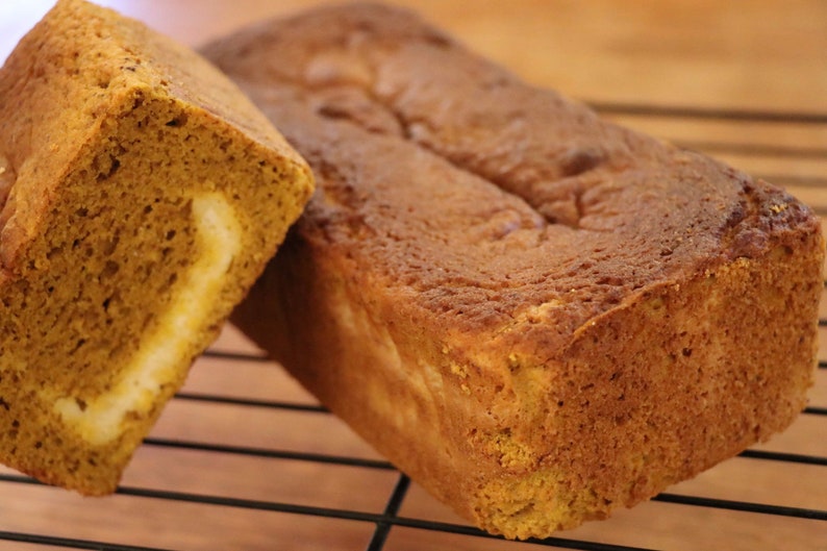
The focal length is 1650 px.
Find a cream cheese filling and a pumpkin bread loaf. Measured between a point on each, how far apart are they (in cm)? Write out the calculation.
Cream cheese filling: pixel (165, 330), depth ≈ 40.1 cm
Pumpkin bread loaf: pixel (520, 276), depth ≈ 36.9 cm
Gap across the image ≈ 8.5 cm
Depth gap = 40.1 - 36.9 = 3.2 cm
Straight-line distance = √(gap across the image² + depth gap²) = √(8.5² + 3.2²) = 9.1 cm
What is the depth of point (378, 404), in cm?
40.5
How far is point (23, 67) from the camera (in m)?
0.406
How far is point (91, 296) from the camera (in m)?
0.386
